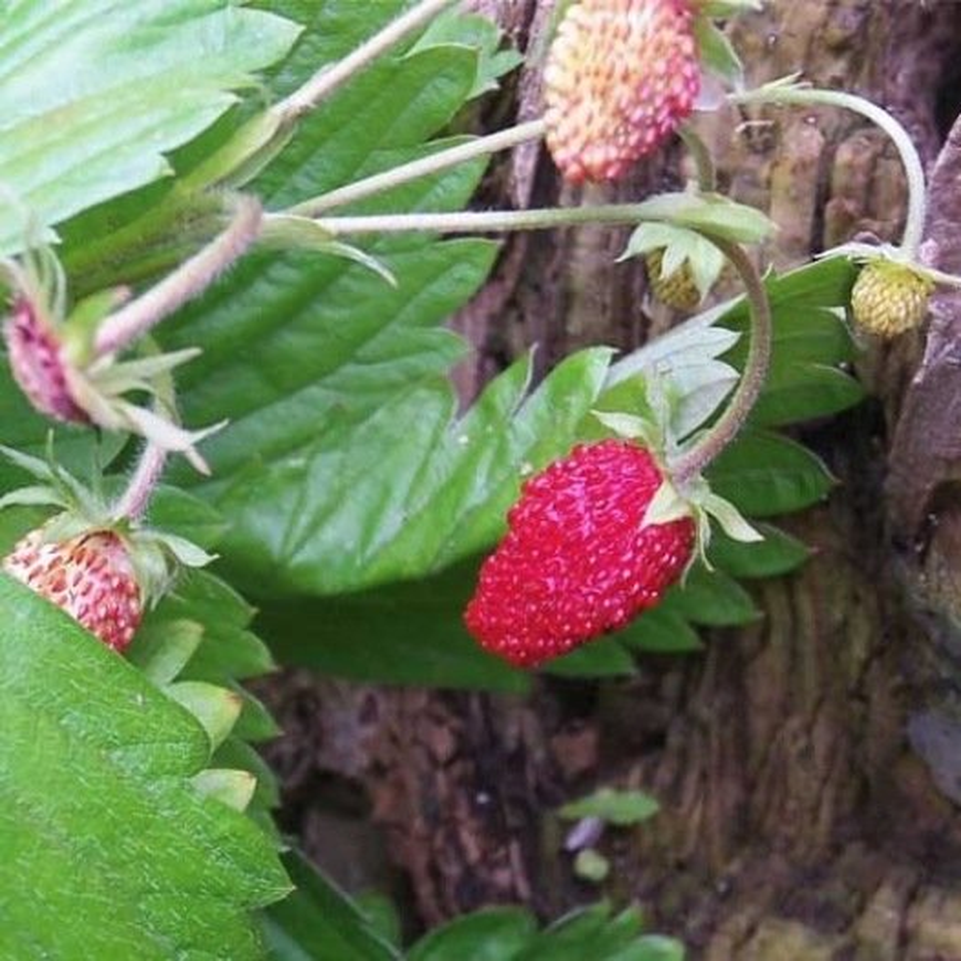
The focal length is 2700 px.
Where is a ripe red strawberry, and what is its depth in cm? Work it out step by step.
Location: (578, 556)
Edges: (490, 651), (658, 468)
Size in pixels = √((658 - 490)² + (651 - 468)²) = 248 px
Actual size ≈ 1.5 cm
Depth = focal length · actual size / size in pixels = 2700 · 1.5 / 248 = 16.3 cm
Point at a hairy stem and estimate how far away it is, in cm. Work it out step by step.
Location: (483, 221)
Edges: (322, 225), (636, 214)
Size in pixels = √((636 - 322)² + (225 - 214)²) = 314 px
Actual size ≈ 1.8 cm
Depth = focal length · actual size / size in pixels = 2700 · 1.8 / 314 = 15.5 cm
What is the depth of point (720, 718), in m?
0.200
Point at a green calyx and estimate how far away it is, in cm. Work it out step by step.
Location: (669, 488)
Edges: (629, 413), (742, 541)
Size in pixels = √((742 - 629)² + (541 - 413)²) = 171 px
Actual size ≈ 1.0 cm
Depth = focal length · actual size / size in pixels = 2700 · 1.0 / 171 = 15.8 cm
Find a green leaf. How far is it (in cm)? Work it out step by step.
Location: (402, 485)
Edges: (231, 565), (600, 386)
Size in pixels = √((600 - 231)² + (565 - 386)²) = 410 px
Actual size ≈ 2.8 cm
Depth = focal length · actual size / size in pixels = 2700 · 2.8 / 410 = 18.4 cm
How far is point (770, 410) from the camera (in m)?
0.180
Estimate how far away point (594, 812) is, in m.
0.209
